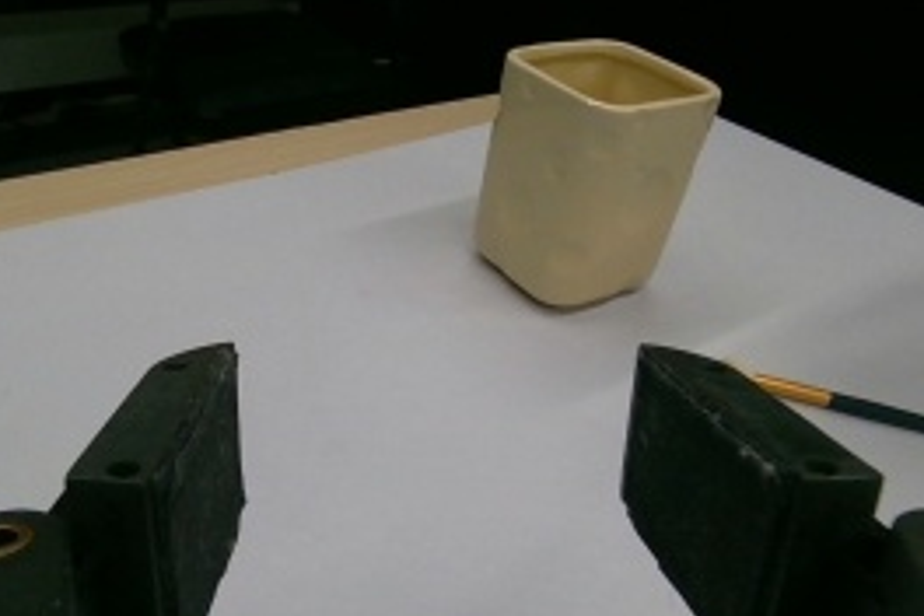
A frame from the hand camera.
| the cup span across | 0.10 m. |
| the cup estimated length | 0.14 m. |
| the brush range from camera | 0.35 m. |
